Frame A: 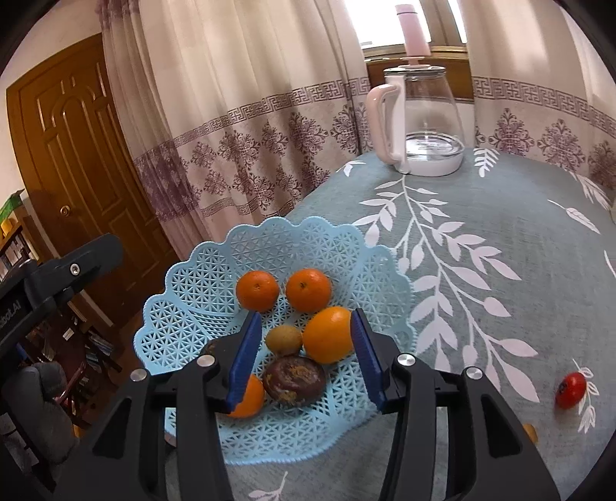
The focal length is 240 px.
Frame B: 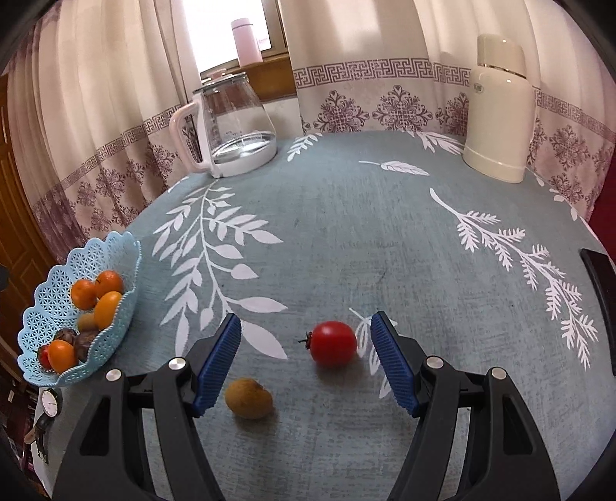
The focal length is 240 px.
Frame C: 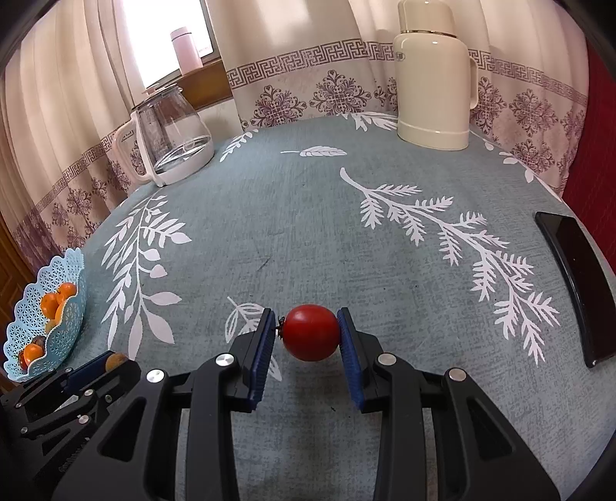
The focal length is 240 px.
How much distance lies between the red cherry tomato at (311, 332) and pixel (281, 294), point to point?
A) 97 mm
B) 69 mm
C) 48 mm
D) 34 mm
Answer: B
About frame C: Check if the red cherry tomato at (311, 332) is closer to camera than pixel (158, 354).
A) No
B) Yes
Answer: B
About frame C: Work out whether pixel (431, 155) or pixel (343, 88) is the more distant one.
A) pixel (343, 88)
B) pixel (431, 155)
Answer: A
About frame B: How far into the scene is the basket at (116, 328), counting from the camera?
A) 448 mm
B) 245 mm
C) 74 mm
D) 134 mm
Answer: D
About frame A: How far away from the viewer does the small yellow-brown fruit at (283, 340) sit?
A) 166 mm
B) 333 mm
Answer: A
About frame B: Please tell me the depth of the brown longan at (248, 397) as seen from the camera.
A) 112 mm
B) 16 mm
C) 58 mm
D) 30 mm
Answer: A
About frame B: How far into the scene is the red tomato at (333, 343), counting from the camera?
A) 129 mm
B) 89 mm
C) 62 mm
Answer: A
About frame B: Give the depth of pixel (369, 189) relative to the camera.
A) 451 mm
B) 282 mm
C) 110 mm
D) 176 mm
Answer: B
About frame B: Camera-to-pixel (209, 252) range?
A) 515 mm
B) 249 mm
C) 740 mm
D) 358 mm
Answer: B
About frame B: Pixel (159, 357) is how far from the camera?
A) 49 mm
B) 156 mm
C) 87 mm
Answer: B
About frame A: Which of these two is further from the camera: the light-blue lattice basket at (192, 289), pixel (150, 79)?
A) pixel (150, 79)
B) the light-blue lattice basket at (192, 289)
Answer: A
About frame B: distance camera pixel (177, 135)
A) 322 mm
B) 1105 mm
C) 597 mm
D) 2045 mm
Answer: A
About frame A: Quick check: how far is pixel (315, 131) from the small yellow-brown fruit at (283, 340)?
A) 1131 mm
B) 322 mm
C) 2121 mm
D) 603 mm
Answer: D
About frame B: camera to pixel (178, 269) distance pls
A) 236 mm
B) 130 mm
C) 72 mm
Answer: A
